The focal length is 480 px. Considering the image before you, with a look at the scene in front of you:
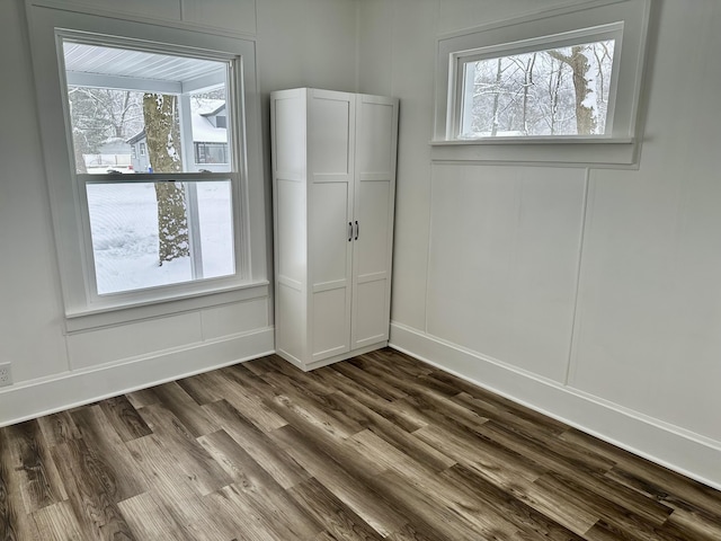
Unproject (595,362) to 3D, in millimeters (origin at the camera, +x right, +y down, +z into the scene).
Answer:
(1306, 510, 2674)

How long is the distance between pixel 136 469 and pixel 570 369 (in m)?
2.38

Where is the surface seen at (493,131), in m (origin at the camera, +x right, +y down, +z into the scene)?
(0.85, -0.89, 3.07)

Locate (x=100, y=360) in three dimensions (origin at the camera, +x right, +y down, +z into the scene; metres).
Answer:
(-1.60, 0.55, 2.96)

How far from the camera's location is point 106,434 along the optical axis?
262cm

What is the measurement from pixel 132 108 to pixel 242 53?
808 millimetres

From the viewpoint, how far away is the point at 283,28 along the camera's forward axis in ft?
10.9

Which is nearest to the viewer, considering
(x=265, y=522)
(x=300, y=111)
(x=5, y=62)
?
(x=265, y=522)

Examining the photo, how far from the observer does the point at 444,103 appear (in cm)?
323

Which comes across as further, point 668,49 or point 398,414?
point 398,414

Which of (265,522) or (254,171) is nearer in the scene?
(265,522)

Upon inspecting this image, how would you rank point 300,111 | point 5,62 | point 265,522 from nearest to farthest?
point 265,522, point 5,62, point 300,111

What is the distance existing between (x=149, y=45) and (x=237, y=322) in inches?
73.8

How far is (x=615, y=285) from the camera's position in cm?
254

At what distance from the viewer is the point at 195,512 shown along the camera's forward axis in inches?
81.6

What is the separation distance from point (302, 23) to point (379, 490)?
3.06 metres

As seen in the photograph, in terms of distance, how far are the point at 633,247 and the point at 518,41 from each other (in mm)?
1329

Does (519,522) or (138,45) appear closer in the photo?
(519,522)

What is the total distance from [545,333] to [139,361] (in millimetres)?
2554

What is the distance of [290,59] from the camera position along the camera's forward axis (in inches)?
134

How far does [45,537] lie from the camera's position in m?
1.93

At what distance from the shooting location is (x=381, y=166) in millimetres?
3520

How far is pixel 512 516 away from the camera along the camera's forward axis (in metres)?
2.09
